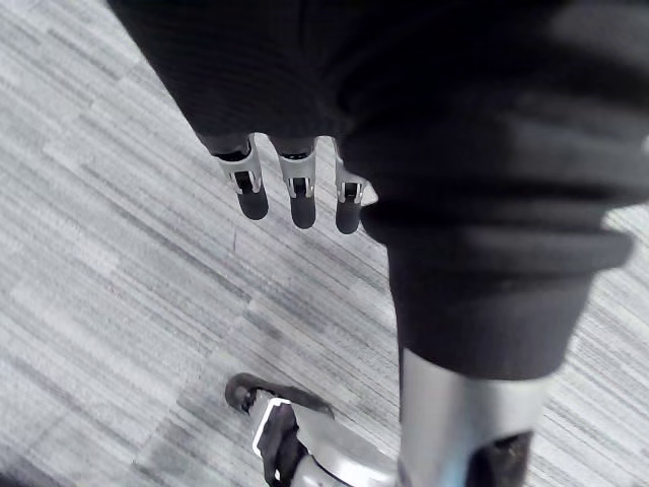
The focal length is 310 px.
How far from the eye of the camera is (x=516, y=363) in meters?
0.06

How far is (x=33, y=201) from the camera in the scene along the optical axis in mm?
517

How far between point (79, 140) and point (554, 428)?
1.01 m

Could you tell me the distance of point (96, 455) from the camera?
48.3 centimetres

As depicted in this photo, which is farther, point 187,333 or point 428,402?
point 187,333

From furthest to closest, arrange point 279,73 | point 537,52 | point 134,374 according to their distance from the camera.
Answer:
point 134,374
point 279,73
point 537,52

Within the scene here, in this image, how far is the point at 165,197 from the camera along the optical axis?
0.55 meters

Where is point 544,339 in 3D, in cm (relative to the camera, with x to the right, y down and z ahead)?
(4.3, 1.7, 6.2)

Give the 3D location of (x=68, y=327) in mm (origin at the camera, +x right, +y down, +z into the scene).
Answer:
(-438, 118, 503)

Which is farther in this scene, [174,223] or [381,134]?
[174,223]

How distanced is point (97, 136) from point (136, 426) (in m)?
0.50

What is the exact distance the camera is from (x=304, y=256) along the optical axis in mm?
563

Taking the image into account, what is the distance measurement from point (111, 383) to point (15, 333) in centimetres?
17.2

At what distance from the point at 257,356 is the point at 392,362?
9.59 inches

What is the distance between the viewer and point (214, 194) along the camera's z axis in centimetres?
55.8

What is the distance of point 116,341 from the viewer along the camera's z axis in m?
0.51

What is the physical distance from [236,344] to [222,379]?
63 millimetres

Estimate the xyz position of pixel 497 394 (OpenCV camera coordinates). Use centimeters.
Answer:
(3.5, 2.9, 6.5)

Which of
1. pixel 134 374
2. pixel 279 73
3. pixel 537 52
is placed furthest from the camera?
pixel 134 374

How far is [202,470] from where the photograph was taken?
503 millimetres

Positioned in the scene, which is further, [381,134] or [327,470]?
[327,470]

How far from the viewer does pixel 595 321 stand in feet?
2.05

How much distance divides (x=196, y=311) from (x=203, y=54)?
53.1cm
